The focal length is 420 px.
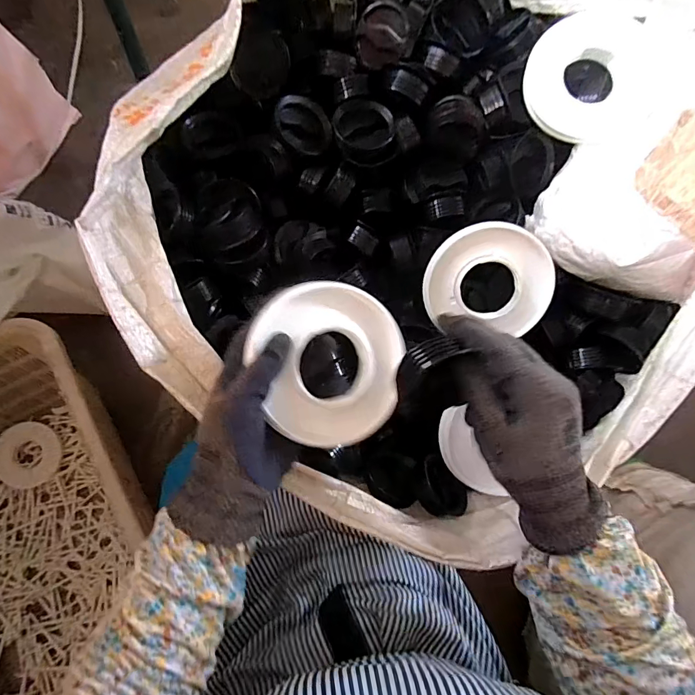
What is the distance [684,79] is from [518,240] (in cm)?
20.7

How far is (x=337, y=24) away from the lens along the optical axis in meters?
0.49

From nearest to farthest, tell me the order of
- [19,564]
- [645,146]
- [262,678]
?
[262,678] → [645,146] → [19,564]

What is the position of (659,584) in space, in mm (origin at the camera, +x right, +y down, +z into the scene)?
(206, 160, 288)

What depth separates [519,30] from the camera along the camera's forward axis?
0.50m

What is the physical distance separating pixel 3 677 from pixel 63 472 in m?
0.35

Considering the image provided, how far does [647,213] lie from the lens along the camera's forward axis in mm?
440

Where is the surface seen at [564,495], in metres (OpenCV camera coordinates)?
(0.137, 0.096, 0.275)

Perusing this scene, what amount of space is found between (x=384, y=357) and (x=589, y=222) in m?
0.28

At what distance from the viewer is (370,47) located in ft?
1.57

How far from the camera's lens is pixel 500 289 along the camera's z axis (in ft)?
1.60

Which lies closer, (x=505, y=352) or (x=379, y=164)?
(x=505, y=352)

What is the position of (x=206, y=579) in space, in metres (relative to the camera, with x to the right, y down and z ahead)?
(-0.099, 0.162, 0.276)

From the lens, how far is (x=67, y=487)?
0.80 m

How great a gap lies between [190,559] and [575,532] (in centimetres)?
25.5

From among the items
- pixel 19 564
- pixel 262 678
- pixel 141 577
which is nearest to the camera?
pixel 141 577

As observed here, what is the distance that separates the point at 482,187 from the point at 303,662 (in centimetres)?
54.9

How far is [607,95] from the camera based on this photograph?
0.50m

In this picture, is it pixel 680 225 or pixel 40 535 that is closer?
pixel 680 225

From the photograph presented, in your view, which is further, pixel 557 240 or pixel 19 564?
pixel 19 564

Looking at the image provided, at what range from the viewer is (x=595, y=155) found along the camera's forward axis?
18.88 inches

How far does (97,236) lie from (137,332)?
3.95 inches

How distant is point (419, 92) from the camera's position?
48.0 centimetres
